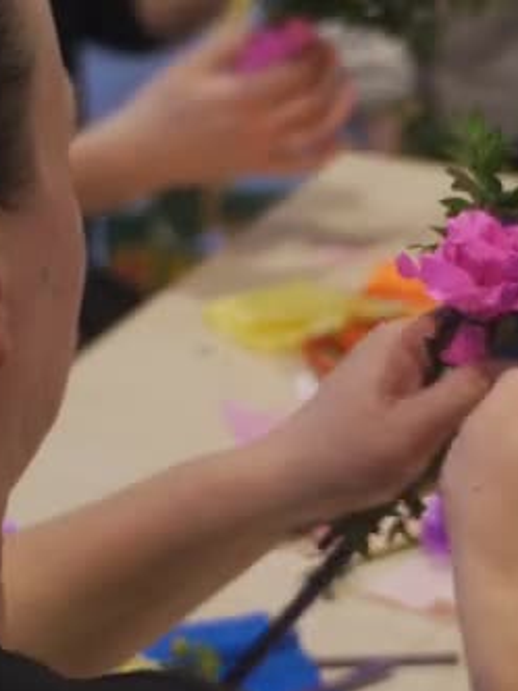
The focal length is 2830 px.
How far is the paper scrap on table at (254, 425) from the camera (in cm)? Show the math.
Endpoints: (224, 418), (277, 418)
Real span ≈ 2.7 cm
Span in pixels = 277 − 224 = 53 px
Distance = focal length × real span ÷ span in pixels = 2830 × 2.7 ÷ 53 = 144.2 cm
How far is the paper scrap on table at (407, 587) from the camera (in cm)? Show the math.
Endpoints: (362, 574), (454, 594)
Real span ≈ 4.3 cm
Span in pixels = √((454 − 362)² + (594 − 574)²) = 94 px
Distance = focal length × real span ÷ span in pixels = 2830 × 4.3 ÷ 94 = 129.5 cm
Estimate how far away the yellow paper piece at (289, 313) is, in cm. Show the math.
Endpoints: (205, 324), (357, 296)
Real span ≈ 8.3 cm
Span in pixels = √((357 − 205)² + (324 − 296)²) = 155 px
Distance = focal length × real span ÷ span in pixels = 2830 × 8.3 ÷ 155 = 151.5 cm
